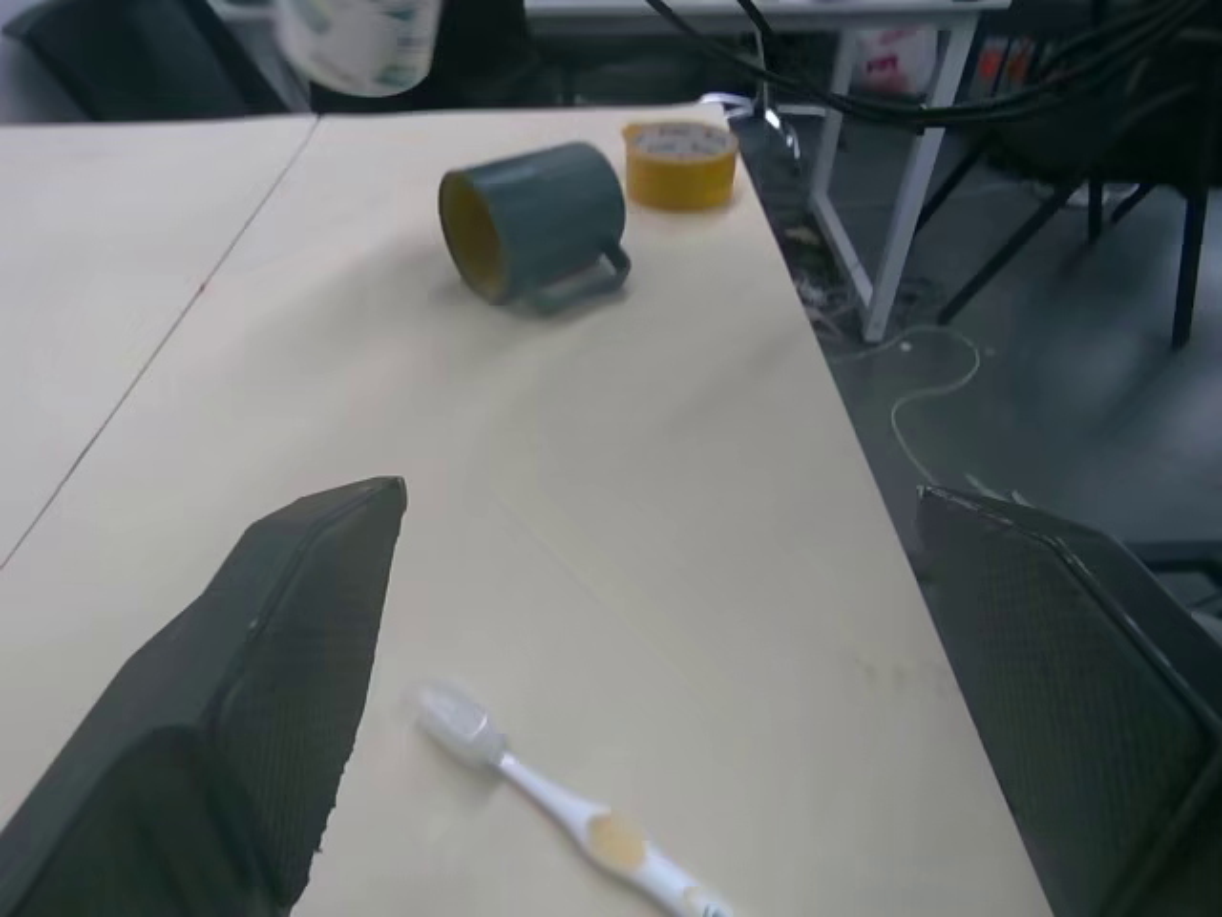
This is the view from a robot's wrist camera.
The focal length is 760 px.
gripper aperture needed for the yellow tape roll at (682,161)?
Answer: 3 inches.
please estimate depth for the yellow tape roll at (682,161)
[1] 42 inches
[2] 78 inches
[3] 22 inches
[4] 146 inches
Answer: [3]
